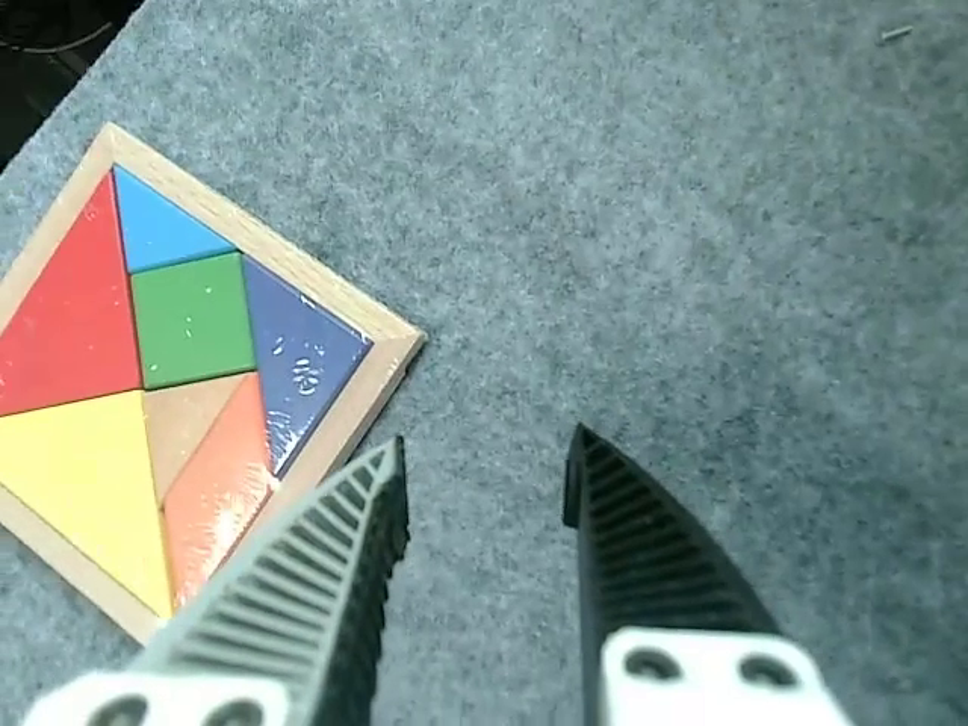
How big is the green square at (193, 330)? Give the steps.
Actual size ≈ 3.4 cm
Edges: (184, 263), (200, 379)
Size in pixels = √((200 − 184)² + (379 − 263)²) = 117 px
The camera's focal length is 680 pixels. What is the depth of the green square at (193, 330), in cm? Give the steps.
Depth = focal length × actual size ÷ size in pixels = 680 × 3.4 ÷ 117 = 19.8 cm
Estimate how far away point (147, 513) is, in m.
0.199
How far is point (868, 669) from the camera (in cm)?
17.4
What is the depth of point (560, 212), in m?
0.189
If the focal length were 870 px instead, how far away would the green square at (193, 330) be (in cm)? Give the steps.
Depth = focal length × actual size ÷ size in pixels = 870 × 3.4 ÷ 117 = 25.3 cm
